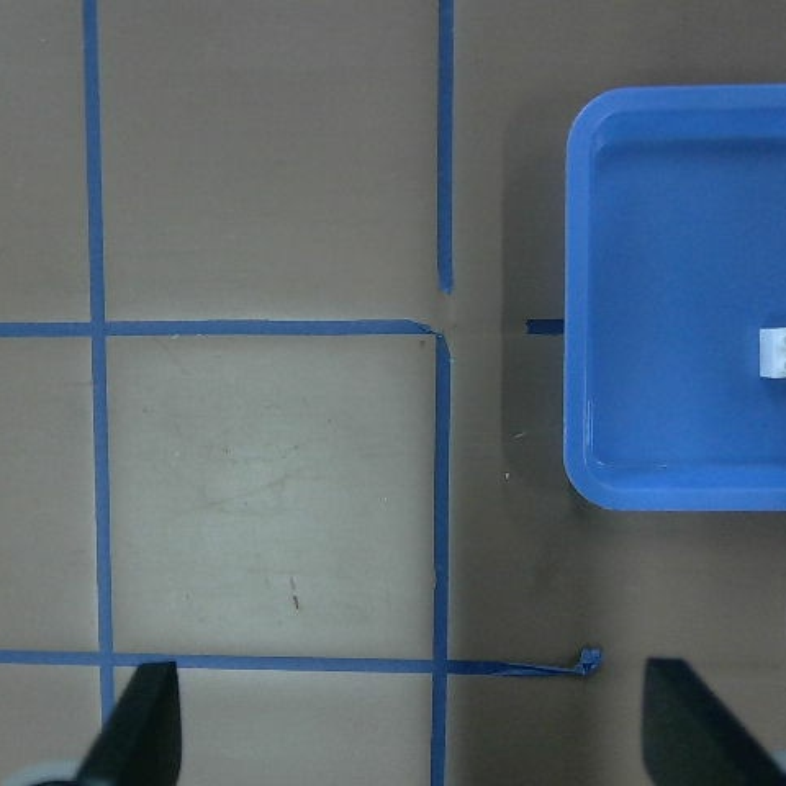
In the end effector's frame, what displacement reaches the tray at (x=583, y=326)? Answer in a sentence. The arm brings its fingertips to the tray at (x=583, y=326) by translating the gripper 0.130 meters right, 0.065 meters up and 0.335 meters forward.
